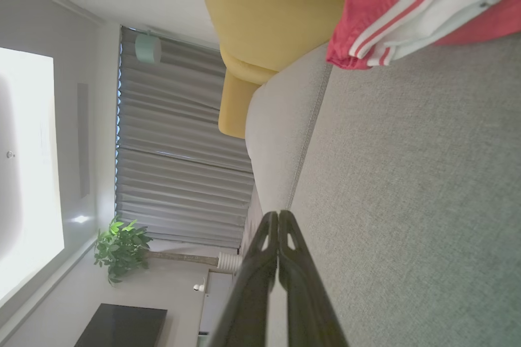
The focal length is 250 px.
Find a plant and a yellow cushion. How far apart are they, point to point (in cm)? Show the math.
Plant: at (121, 250), depth ≈ 309.3 cm
Yellow cushion: at (238, 90), depth ≈ 256.5 cm
Difference in the image plane ≈ 237.2 cm
Depth difference = 309.3 − 256.5 = 52.8 cm
Total distance = √(difference in the image plane² + depth difference²) = √(237.2² + 52.8²) = 243.0 cm
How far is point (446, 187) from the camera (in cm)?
14.2
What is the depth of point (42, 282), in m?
2.770
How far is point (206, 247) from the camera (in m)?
4.140
